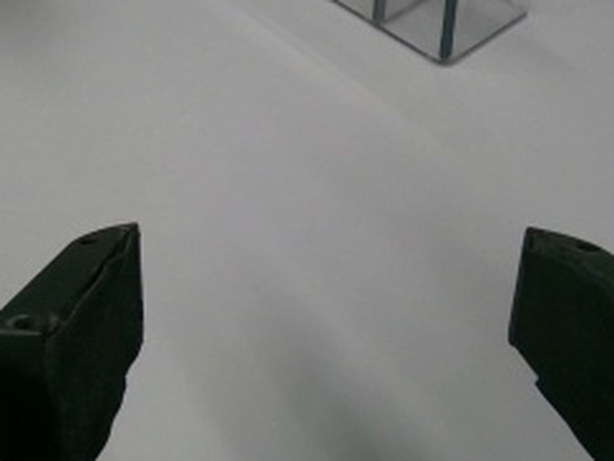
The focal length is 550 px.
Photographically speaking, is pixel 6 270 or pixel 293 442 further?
pixel 6 270

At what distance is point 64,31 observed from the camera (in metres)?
0.297

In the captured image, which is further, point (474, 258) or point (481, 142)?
point (481, 142)

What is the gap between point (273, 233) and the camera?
204 millimetres

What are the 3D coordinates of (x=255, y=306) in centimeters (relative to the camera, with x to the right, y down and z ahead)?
(-1.8, 2.6, 18.7)

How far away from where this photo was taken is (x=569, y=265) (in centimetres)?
8.5

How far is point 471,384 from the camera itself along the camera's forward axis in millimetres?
166

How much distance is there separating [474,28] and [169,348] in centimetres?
18.4

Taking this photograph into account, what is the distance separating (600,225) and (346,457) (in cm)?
11.6

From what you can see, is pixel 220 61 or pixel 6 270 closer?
pixel 6 270

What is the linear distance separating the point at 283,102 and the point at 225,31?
0.066 m

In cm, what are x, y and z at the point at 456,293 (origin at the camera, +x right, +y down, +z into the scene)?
(4.9, 2.0, 18.3)

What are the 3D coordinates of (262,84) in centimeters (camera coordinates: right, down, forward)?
(-2.1, -6.8, 25.1)

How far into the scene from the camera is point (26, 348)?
0.206ft

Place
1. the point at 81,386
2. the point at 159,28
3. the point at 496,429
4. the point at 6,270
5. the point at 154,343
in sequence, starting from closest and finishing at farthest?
the point at 81,386 → the point at 496,429 → the point at 154,343 → the point at 6,270 → the point at 159,28

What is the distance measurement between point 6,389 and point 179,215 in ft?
0.498

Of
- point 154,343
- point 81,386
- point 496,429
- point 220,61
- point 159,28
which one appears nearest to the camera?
point 81,386

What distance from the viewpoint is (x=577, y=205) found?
0.198 metres

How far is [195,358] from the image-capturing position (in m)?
0.179

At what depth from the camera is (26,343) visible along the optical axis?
0.063 m

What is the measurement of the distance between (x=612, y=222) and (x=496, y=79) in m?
0.080

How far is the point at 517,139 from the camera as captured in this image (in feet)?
0.714
